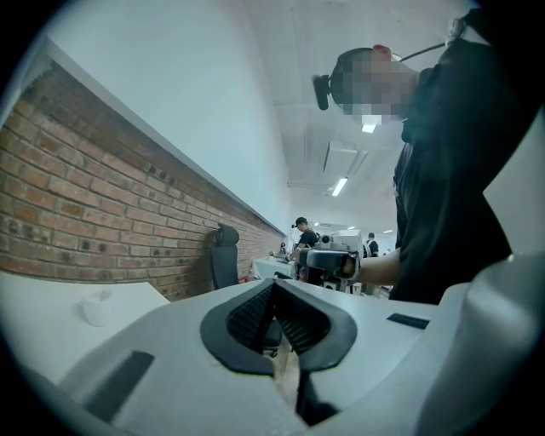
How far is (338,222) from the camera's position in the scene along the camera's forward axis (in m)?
4.361

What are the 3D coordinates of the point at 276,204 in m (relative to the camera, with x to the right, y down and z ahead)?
(0.081, -0.237, 2.633)

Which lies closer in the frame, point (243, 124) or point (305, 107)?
point (243, 124)

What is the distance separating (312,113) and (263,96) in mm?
974

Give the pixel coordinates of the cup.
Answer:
(98,306)

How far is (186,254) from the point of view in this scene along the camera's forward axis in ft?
2.512

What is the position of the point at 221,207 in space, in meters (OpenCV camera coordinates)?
(-0.463, -0.082, 1.133)

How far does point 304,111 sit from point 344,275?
2.541 m

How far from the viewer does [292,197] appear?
486.8 centimetres

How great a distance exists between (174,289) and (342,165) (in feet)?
10.681

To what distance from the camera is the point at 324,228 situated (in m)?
4.617

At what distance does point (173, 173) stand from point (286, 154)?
2887 mm

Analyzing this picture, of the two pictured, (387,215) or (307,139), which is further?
(387,215)

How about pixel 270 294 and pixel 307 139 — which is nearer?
pixel 270 294

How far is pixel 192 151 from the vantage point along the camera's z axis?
581mm

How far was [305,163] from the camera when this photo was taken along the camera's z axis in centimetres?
323.2

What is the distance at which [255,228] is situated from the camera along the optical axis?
200.3cm

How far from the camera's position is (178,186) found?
0.674 m
